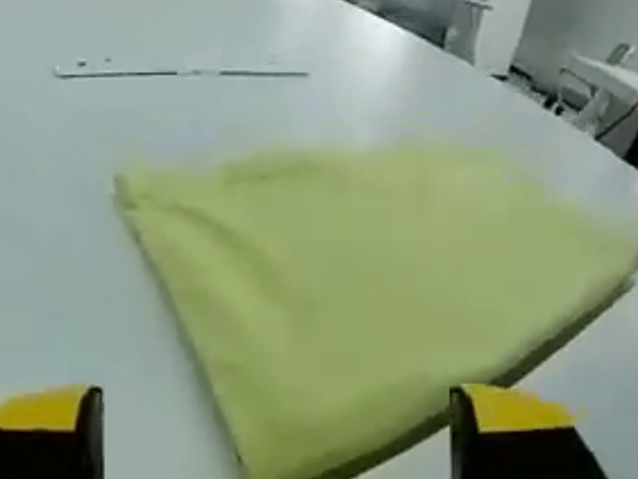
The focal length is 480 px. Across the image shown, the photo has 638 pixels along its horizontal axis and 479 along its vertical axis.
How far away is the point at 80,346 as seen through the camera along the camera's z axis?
7.46 inches

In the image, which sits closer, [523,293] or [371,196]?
[523,293]

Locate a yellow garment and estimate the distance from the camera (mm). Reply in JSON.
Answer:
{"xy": [375, 282], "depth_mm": 274}

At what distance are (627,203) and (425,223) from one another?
34.2 centimetres

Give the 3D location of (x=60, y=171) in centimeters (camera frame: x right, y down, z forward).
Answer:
(-17.2, -4.3, 28.6)

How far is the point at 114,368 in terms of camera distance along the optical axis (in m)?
0.187

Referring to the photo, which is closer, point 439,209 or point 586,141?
point 439,209

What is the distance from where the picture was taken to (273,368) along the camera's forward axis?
0.209 meters

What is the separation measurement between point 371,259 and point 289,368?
0.100 meters

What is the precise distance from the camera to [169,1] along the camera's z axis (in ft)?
2.426

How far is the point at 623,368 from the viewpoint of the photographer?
261 mm

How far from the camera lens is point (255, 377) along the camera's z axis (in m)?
0.202

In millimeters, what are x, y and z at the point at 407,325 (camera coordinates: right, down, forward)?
(48, 46, 253)

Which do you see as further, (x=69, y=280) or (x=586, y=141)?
(x=586, y=141)

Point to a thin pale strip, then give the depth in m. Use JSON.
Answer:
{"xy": [182, 71], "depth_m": 0.474}

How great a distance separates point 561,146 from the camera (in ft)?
1.971

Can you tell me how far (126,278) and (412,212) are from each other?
0.671 feet

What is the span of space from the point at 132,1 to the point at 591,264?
0.775 m

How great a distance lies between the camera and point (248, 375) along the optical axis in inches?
7.98
